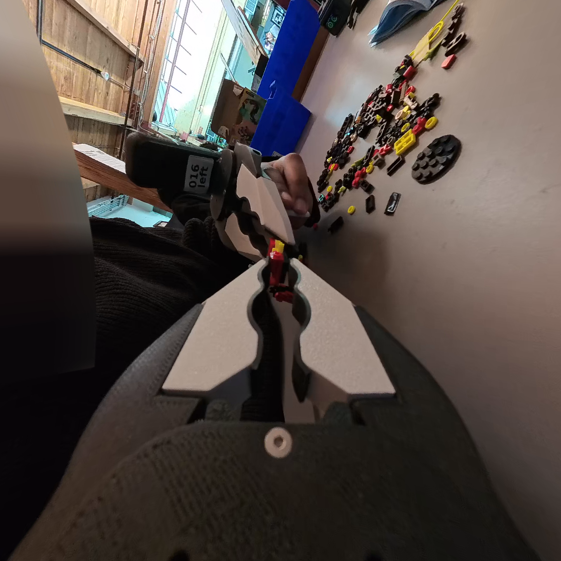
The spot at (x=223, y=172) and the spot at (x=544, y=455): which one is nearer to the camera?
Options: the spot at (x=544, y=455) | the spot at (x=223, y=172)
the spot at (x=544, y=455)
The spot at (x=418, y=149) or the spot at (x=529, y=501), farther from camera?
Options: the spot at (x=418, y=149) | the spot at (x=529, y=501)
the spot at (x=418, y=149)
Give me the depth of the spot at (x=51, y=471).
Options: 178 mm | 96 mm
178 mm
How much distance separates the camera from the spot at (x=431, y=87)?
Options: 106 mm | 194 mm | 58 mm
194 mm
